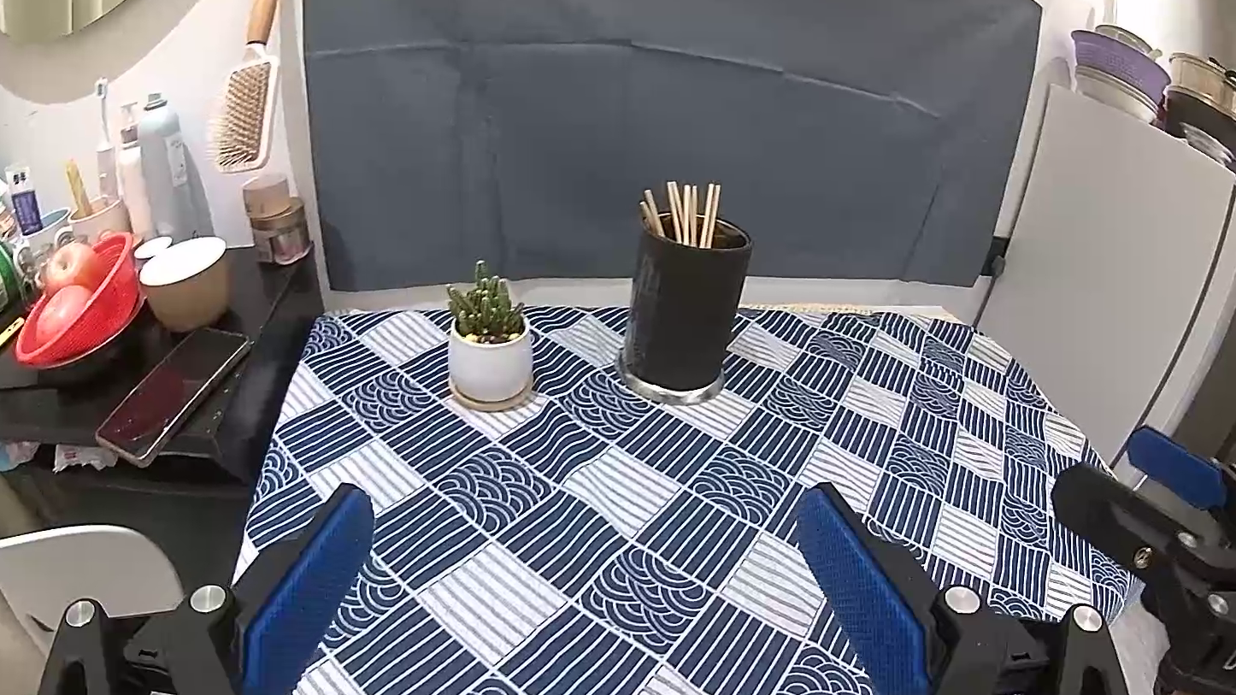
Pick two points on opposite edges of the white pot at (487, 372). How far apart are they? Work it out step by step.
True size ≈ 7.4 cm
Edges: (448, 362), (531, 363)
Size in pixels = √((531 − 448)² + (363 − 362)²) = 83 px
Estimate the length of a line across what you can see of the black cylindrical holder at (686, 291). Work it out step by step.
True size ≈ 10.0 cm
Edges: (631, 299), (734, 318)
Size in pixels = √((734 − 631)² + (318 − 299)²) = 105 px
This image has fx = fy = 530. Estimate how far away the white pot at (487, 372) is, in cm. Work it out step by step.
Distance = focal length × true size / size in pixels = 530 × 7.4 / 83 = 47.3 cm
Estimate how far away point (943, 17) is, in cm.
55.2
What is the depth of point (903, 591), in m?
0.069
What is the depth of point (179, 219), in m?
0.492
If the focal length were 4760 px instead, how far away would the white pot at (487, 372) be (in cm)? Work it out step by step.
Distance = focal length × true size / size in pixels = 4760 × 7.4 / 83 = 424.4 cm
